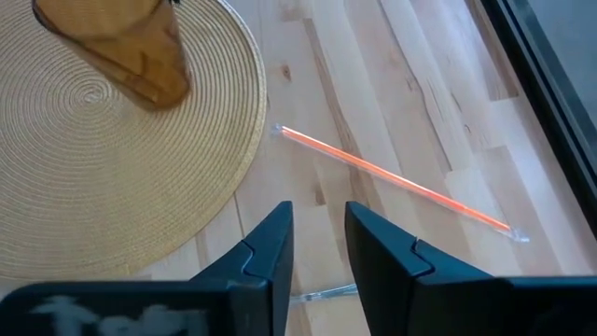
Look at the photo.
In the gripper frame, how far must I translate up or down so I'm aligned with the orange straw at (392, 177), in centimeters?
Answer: Go 7 cm down.
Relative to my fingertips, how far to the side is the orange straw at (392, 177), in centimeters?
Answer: Close to 9 cm to the right.
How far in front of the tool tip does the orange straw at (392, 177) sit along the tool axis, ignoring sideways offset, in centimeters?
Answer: Approximately 20 cm.
